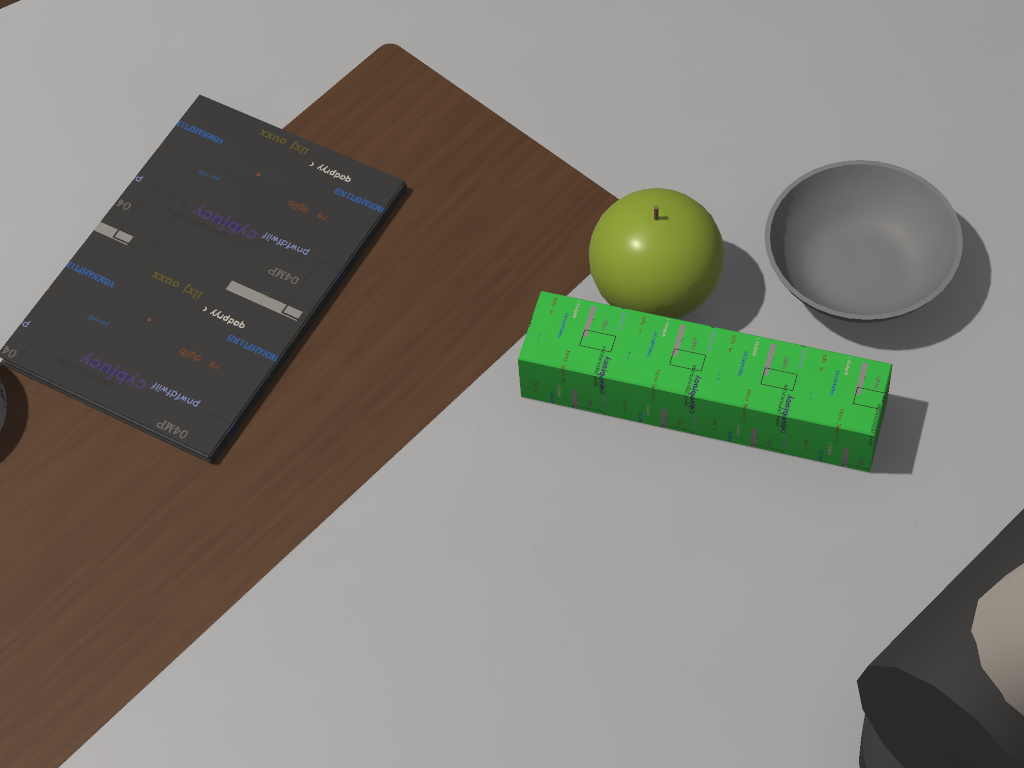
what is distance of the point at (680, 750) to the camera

Looking through the camera, the point at (680, 750) is about 128 cm away.

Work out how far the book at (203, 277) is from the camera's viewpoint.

The camera depth at the book at (203, 277) is 144 cm.

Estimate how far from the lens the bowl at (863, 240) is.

The camera depth at the bowl at (863, 240) is 144 cm.

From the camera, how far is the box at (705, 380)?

The camera depth at the box at (705, 380) is 135 cm.

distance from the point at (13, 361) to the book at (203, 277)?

The distance separating the point at (13, 361) and the book at (203, 277) is roughly 12 cm.

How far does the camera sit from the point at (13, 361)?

The image puts the point at (13, 361) at a depth of 142 cm.

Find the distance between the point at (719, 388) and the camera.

The image puts the point at (719, 388) at a depth of 135 cm.

